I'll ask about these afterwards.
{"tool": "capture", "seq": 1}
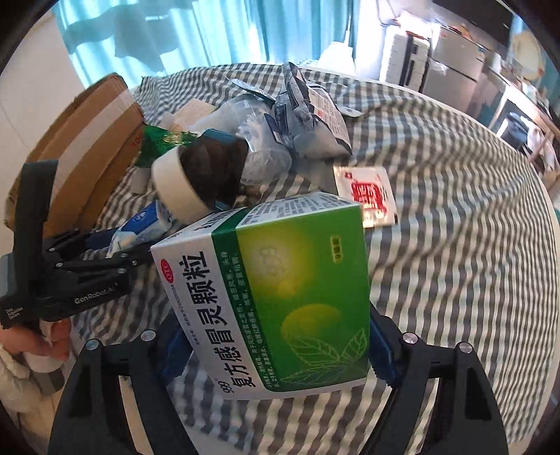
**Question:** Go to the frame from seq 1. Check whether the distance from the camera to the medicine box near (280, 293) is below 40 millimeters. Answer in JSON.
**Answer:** {"estimate": false}

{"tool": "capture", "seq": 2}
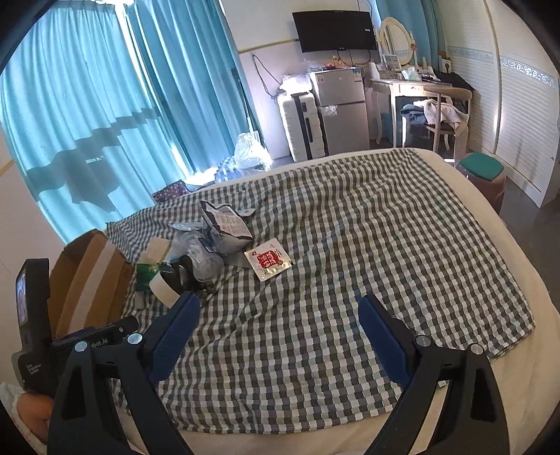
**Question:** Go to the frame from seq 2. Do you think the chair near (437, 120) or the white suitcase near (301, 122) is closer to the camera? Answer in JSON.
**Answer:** {"estimate": "chair"}

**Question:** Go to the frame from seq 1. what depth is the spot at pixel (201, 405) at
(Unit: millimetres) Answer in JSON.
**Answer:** {"estimate_mm": 139}

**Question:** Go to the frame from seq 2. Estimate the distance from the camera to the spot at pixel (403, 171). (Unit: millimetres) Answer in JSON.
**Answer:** {"estimate_mm": 436}

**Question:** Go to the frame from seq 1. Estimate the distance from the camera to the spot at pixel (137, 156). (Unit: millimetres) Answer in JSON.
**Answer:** {"estimate_mm": 296}

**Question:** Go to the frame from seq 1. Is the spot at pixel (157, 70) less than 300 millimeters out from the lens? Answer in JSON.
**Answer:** {"estimate": false}

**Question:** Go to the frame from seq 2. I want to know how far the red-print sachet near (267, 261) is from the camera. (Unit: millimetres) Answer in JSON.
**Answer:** {"estimate_mm": 361}

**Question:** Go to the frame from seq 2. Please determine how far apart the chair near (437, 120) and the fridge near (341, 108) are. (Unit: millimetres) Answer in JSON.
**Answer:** {"estimate_mm": 752}

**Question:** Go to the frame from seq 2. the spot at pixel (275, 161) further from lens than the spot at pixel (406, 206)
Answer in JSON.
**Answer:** {"estimate": true}

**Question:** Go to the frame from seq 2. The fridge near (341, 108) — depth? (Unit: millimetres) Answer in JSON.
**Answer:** {"estimate_mm": 1447}

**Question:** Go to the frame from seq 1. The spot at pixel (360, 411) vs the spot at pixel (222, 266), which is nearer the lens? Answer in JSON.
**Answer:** {"estimate": "spot at pixel (222, 266)"}

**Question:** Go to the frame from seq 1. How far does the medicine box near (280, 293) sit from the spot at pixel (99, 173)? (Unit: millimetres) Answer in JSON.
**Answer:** {"estimate_mm": 325}

